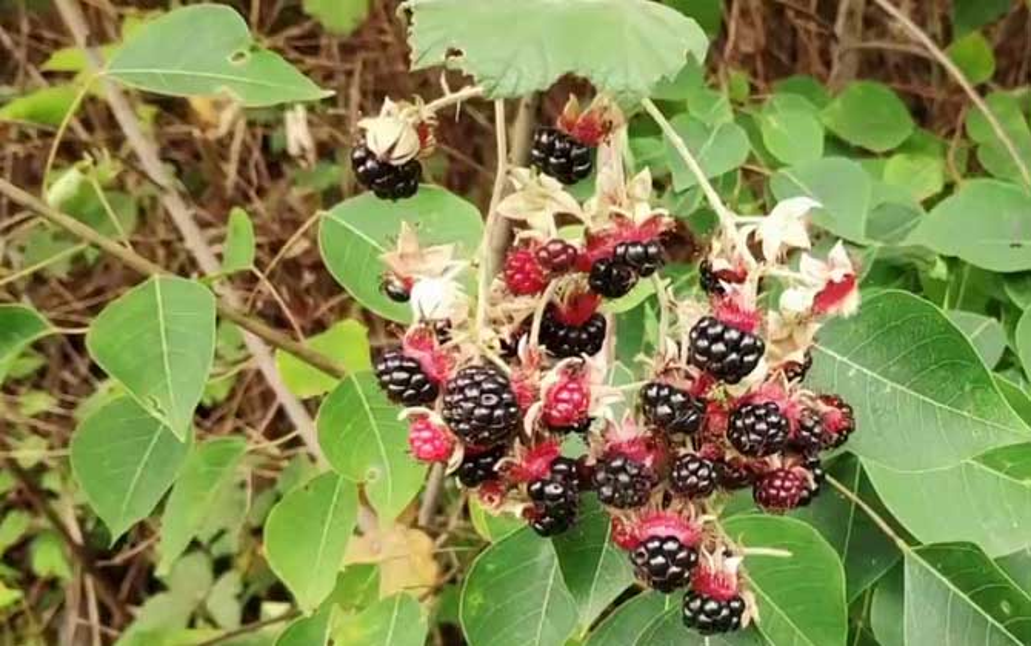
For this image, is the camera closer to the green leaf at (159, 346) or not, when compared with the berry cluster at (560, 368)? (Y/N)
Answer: N.
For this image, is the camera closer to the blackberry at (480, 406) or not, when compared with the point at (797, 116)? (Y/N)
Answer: Y.
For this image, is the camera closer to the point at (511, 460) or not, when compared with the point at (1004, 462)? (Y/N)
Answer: Y.
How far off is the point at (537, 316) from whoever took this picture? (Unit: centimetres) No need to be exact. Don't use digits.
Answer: Thirty-nine centimetres.
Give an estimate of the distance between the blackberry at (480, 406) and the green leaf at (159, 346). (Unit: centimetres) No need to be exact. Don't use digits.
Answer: Twelve centimetres.
